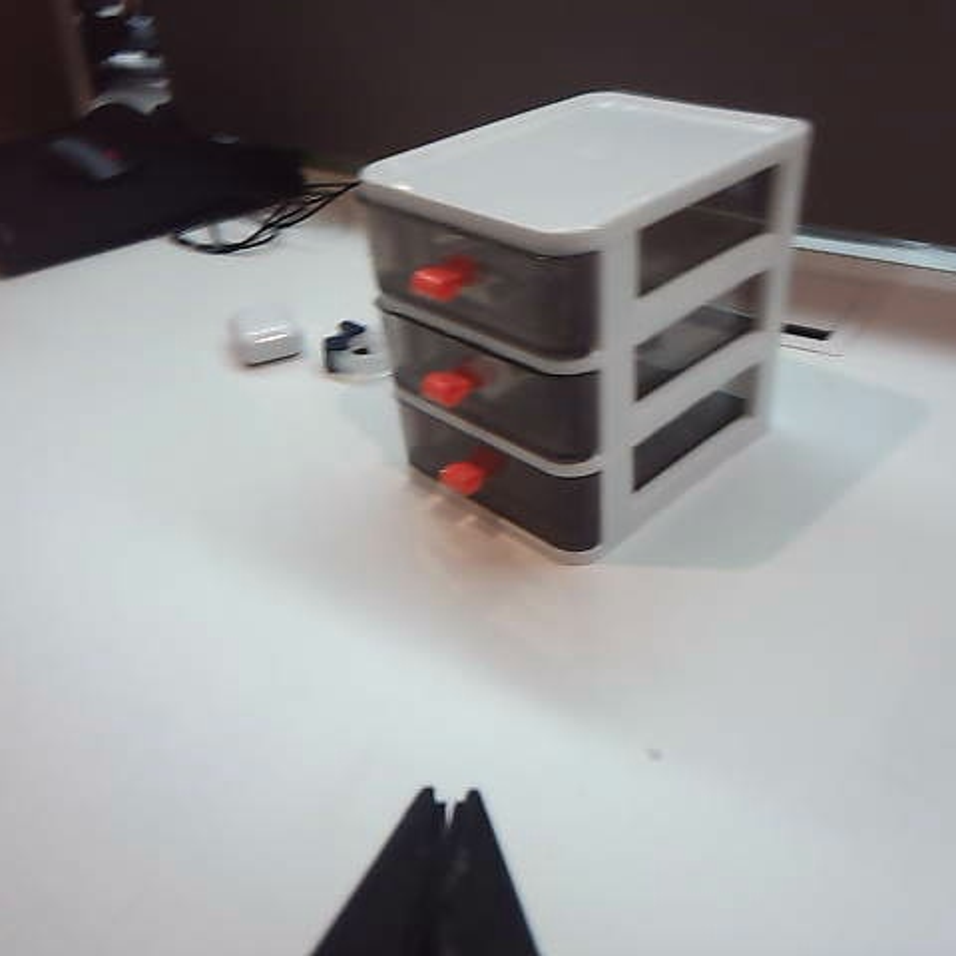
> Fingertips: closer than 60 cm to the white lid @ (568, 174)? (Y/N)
Y.
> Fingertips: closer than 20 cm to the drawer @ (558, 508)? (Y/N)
N.
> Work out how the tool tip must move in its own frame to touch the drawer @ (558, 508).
Right: 1.3 cm, then down: 13.5 cm, then forward: 26.4 cm.
